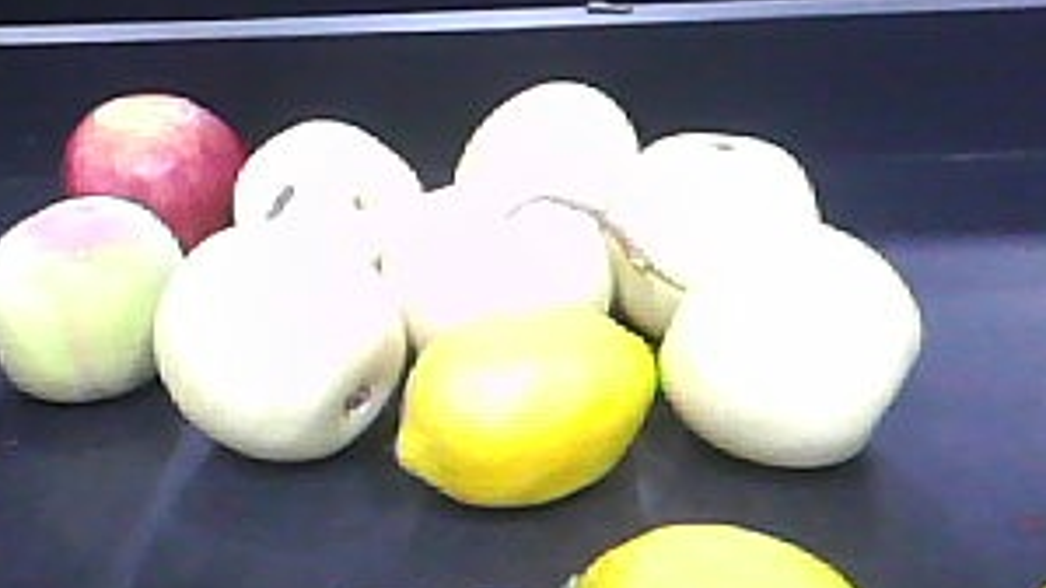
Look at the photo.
what is distance of the lemon at 519,411 to the camera
(in metres) Digits only. -> 0.549
How wide does the lemon at 519,411 measure (metres)? Digits only. -> 0.081
